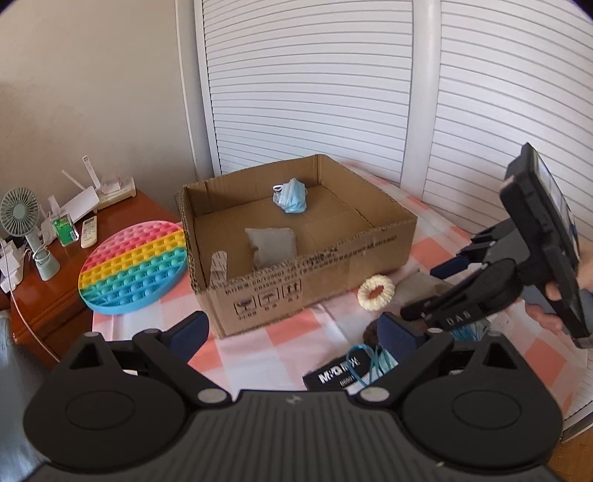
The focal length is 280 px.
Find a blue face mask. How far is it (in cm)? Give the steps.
Position in the image: (289, 196)
Opposite edges: (289, 180), (289, 213)
Size in the image = 213 - 180 = 33 px
Physical size ≈ 5.2 cm
Depth = focal length * physical size / size in the image = 280 * 5.2 / 33 = 44.1 cm
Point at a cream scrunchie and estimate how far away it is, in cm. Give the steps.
Position in the image: (377, 280)
Opposite edges: (359, 303), (392, 282)
Size in the image = sqrt((392 - 359)^2 + (303 - 282)^2) = 39 px
Physical size ≈ 4.5 cm
Depth = focal length * physical size / size in the image = 280 * 4.5 / 39 = 32.3 cm
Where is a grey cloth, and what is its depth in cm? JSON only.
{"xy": [274, 246], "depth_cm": 33.7}
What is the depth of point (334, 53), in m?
0.488
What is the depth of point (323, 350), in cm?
26.5
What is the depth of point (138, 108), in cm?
71.5
